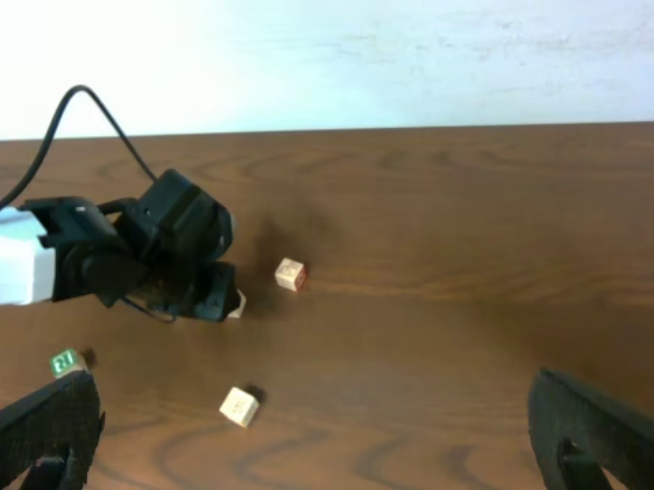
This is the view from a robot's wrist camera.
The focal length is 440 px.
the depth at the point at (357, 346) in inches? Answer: about 22.1 inches
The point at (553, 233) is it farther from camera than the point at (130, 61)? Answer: no
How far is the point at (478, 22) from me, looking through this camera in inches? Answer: about 26.3 inches
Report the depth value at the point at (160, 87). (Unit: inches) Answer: about 31.6 inches
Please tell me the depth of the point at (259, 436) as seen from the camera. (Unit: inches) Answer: about 20.0 inches
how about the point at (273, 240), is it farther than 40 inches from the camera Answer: no
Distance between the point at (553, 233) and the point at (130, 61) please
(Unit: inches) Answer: about 29.5 inches
